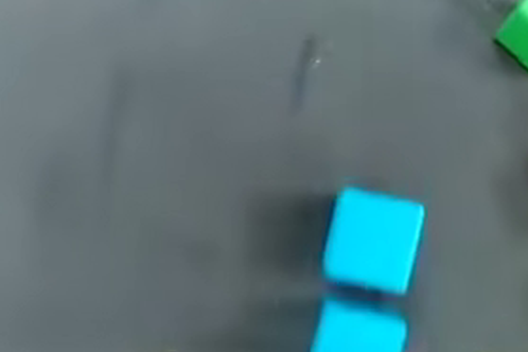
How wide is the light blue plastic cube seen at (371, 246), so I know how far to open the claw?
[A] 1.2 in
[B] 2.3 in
A
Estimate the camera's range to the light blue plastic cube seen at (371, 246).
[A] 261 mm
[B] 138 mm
B
